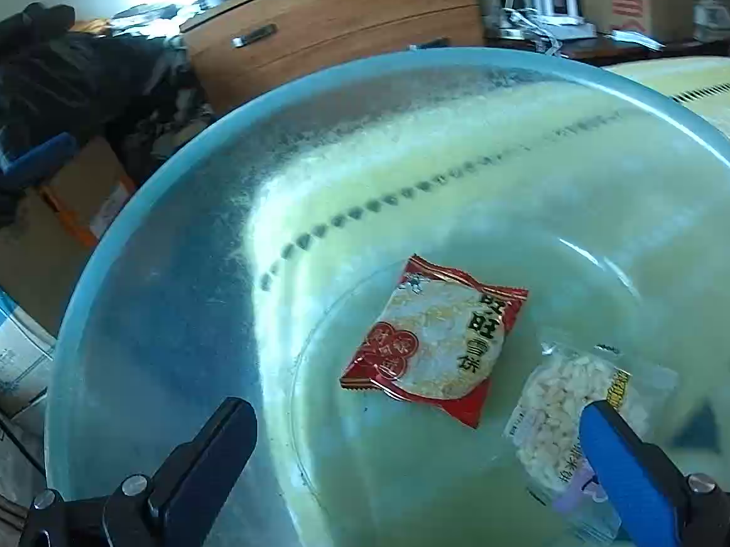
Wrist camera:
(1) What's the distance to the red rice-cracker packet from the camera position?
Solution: 0.198 m
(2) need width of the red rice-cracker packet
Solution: 0.067 m
